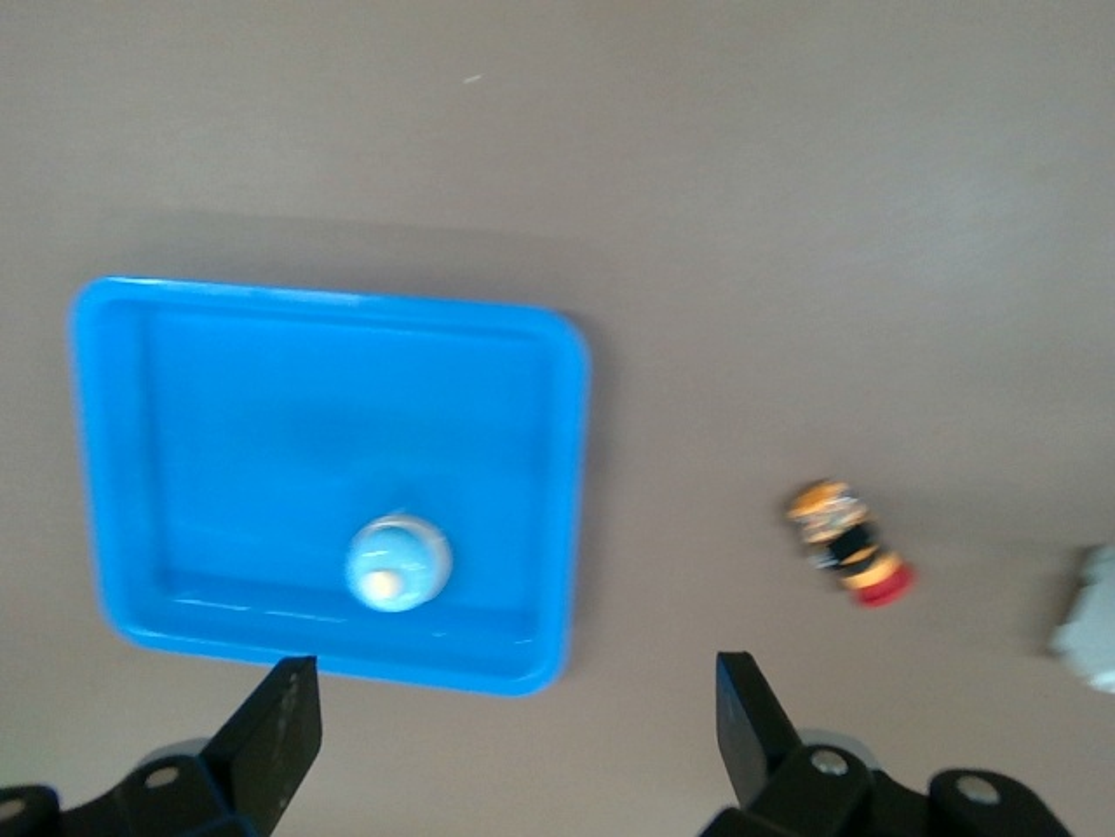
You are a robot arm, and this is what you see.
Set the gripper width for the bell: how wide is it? 70 millimetres
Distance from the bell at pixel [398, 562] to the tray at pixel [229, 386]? 168 millimetres
